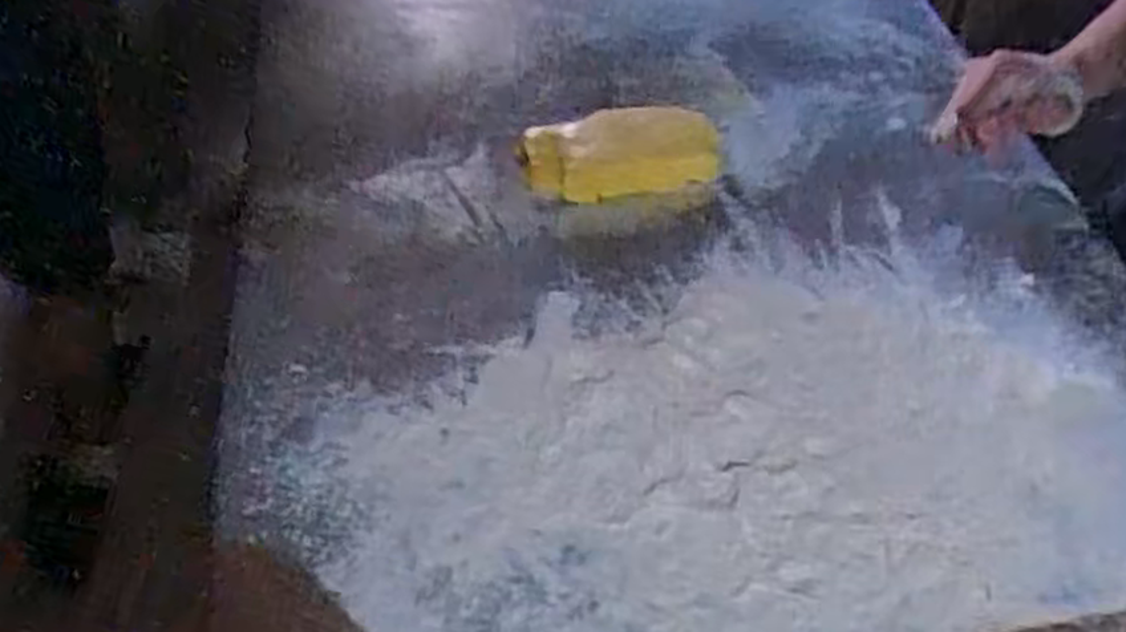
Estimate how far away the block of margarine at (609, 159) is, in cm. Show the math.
Opposite edges: (521, 166), (720, 140)
True size: about 15.6 cm
Size in pixels = sqrt((720 - 521)^2 + (166 - 140)^2) = 201 px
Focal length: about 1020 px
Depth = focal length * true size / size in pixels = 1020 * 15.6 / 201 = 79.2 cm
